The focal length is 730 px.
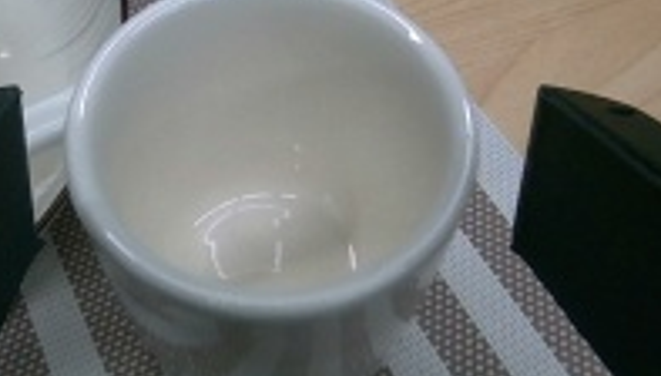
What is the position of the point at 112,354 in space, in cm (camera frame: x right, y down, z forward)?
(-5.0, 3.8, 16.3)

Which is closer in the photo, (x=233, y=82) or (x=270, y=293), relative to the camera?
(x=270, y=293)

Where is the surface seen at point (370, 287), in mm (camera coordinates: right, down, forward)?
(5, 14, 103)

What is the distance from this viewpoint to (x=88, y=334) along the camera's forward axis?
16.4 cm

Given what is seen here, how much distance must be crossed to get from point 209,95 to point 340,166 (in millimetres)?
31

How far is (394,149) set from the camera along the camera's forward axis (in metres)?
0.137

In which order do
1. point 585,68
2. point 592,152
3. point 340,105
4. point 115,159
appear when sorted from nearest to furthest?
point 592,152 → point 115,159 → point 340,105 → point 585,68

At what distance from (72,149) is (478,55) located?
14.5 centimetres

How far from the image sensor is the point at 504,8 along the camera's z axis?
226 millimetres

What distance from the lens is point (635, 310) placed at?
0.298 feet

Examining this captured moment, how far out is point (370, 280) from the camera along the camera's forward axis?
0.103 metres

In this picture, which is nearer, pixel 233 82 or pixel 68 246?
pixel 233 82

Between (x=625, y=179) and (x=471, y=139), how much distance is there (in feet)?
0.069

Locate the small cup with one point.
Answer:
(270, 179)

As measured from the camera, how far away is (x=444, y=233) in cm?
11.0

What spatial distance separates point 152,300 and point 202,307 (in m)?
0.011

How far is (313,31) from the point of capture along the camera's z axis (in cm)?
13.4

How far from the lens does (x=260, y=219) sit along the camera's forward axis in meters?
0.163
